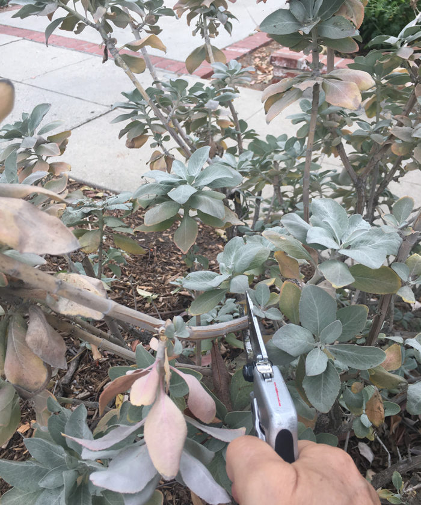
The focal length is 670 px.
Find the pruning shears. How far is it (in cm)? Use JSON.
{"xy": [269, 395], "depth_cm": 49.7}
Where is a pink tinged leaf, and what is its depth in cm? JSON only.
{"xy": [165, 436], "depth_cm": 43.9}
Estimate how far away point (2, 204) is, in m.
0.418
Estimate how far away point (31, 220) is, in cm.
42.0
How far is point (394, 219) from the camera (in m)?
0.626
